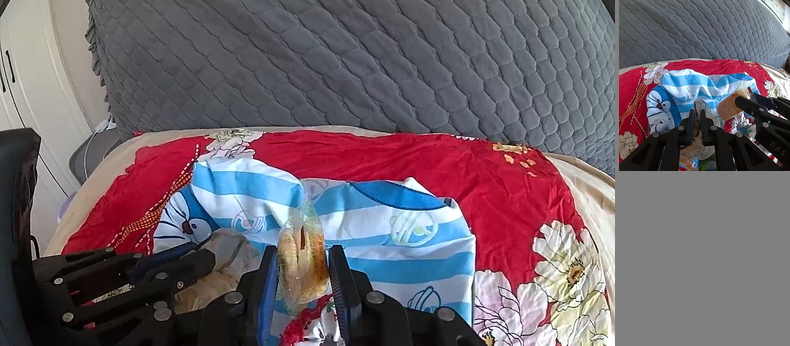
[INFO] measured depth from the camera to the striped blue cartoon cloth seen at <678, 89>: 15.7 centimeters.
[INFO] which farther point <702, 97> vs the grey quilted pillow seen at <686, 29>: The grey quilted pillow seen at <686, 29>.
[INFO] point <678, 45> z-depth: 33.7 centimeters.
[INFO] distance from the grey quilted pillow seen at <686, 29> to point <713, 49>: 17.9 centimeters.
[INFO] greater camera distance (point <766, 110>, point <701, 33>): Point <701, 33>.
